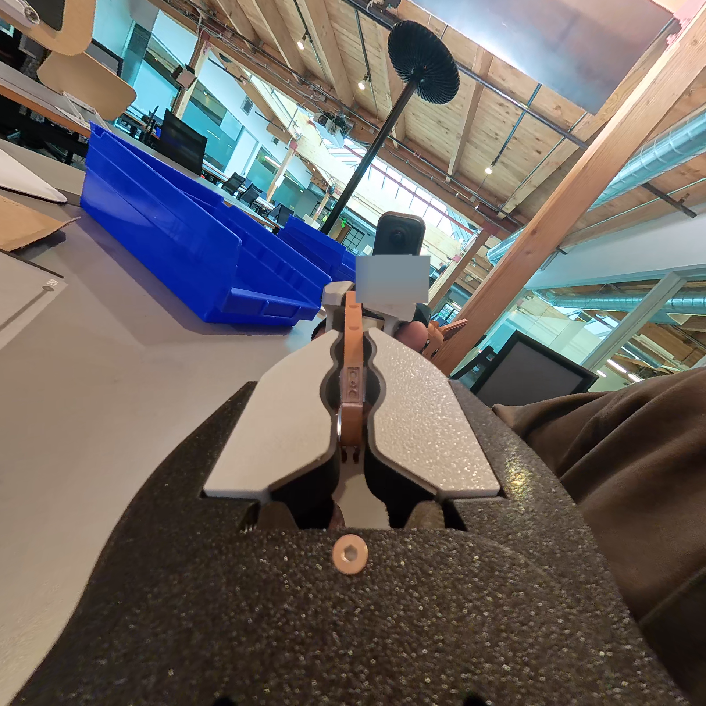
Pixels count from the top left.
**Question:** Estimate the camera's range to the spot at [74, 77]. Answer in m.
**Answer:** 1.354 m

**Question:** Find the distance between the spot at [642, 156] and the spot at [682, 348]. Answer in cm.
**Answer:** 305.1 cm

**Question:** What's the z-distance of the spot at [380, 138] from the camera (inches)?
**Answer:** 59.4 in

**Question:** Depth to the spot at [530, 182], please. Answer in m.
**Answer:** 4.154 m

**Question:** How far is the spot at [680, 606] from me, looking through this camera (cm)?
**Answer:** 18.0 cm

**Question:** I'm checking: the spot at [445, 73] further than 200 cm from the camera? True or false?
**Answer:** False

